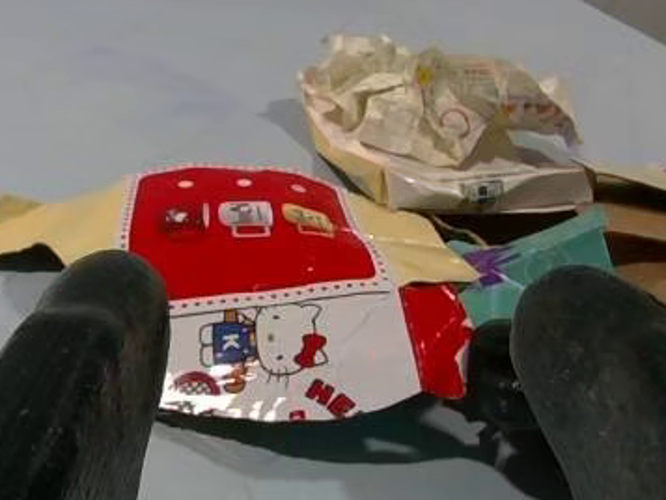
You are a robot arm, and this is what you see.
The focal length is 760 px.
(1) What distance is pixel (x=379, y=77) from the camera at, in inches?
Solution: 15.4 in
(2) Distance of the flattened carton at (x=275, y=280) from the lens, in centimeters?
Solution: 23.5 cm
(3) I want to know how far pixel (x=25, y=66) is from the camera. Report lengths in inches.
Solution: 16.3 in
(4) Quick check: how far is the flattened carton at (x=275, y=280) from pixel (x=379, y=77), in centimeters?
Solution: 18.8 cm
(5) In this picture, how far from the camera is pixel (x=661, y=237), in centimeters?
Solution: 29.0 cm
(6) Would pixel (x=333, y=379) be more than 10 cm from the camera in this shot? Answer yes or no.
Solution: Yes
